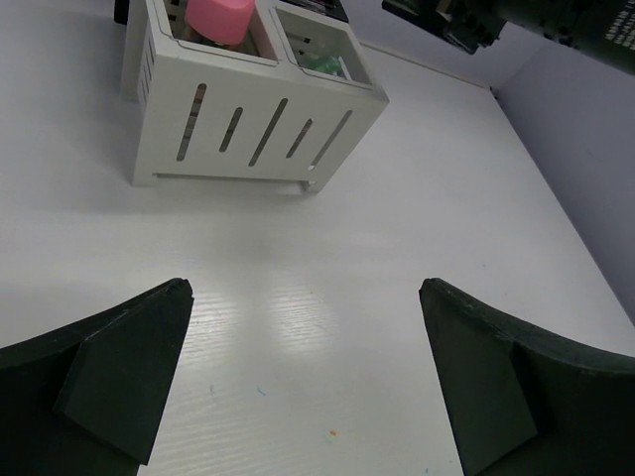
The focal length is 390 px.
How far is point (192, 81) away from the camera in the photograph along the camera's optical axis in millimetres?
249

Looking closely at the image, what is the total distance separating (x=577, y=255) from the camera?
642 mm

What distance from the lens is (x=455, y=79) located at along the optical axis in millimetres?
767

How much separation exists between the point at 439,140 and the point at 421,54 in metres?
0.236

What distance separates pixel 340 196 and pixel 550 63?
65.5cm

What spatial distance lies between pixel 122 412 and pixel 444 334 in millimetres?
96

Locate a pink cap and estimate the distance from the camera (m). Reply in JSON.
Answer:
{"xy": [220, 18], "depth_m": 0.258}

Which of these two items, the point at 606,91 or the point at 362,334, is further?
the point at 606,91

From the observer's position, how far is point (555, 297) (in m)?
0.542

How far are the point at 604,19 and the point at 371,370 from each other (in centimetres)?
28.5

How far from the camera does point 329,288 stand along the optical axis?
36.3 cm

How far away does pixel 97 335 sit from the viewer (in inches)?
3.54

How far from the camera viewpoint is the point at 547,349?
78 millimetres

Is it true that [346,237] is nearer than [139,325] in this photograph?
No

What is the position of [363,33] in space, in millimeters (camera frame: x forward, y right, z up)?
(667, 75, 364)

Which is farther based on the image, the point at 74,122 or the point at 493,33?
the point at 74,122

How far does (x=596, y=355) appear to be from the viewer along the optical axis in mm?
75

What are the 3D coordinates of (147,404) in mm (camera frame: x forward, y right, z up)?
(113, -51, -47)
